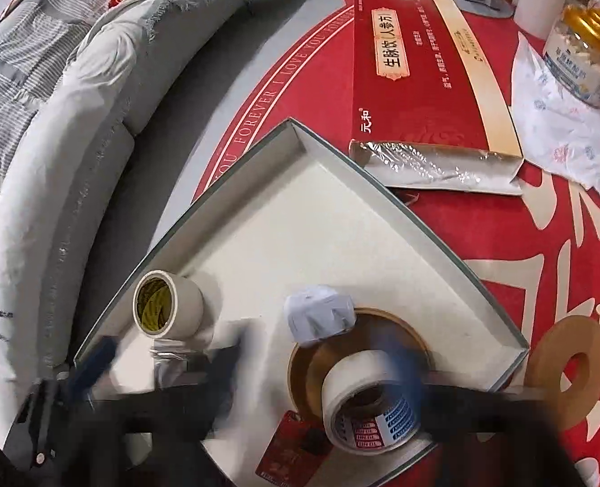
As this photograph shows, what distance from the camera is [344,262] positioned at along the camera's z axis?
0.174 m

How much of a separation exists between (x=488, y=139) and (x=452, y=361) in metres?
0.150

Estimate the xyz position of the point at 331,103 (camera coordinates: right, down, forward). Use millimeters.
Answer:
(26, -120, 216)

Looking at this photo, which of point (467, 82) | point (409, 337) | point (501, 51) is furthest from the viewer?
point (501, 51)

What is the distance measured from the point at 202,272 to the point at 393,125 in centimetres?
17.2

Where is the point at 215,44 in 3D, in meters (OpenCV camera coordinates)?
(-0.399, -0.913, 0.990)

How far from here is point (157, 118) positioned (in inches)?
36.05

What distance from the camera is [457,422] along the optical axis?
0.186 ft

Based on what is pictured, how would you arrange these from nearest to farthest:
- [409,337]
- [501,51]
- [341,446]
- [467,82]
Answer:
[341,446]
[409,337]
[467,82]
[501,51]

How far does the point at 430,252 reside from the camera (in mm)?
148

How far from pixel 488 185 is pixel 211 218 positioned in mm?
196

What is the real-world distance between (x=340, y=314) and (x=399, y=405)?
0.222 ft

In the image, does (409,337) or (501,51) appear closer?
(409,337)

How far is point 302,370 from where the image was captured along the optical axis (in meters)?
0.152

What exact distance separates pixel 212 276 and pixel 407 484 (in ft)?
0.671

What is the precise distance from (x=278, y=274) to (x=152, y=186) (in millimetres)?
837

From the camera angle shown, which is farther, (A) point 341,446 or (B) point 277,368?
(B) point 277,368

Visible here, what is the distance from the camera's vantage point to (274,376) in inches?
6.47

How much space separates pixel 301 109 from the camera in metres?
0.221

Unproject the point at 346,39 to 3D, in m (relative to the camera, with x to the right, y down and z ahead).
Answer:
(0.046, -0.220, 0.237)

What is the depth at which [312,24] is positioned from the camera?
905mm

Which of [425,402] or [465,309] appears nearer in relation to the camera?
[425,402]

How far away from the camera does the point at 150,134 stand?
902mm
